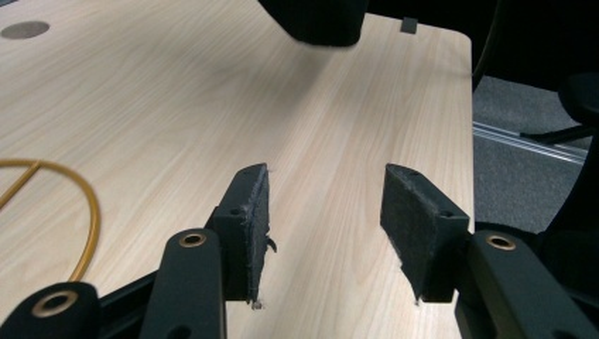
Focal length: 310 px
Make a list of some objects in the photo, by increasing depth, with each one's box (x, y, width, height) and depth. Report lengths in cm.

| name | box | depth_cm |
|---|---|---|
| black plastic object | [0, 282, 100, 57] | 6.4 |
| black plastic object | [140, 229, 86, 110] | 6.6 |
| black plastic object | [468, 230, 131, 109] | 6.7 |
| black plastic object | [206, 164, 65, 138] | 9.2 |
| black plastic object | [380, 164, 89, 138] | 9.7 |
| black plastic object | [400, 17, 18, 17] | 42.9 |

